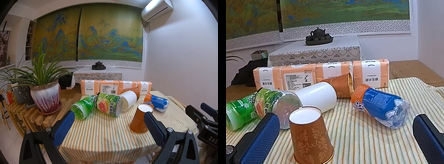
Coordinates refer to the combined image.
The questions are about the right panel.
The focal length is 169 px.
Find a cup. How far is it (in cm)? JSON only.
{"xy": [311, 139], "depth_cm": 23.2}
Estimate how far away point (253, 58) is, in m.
1.804
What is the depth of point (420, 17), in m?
1.659
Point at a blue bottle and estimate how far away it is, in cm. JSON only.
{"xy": [380, 105], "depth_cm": 32.2}
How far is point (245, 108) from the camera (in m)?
0.343
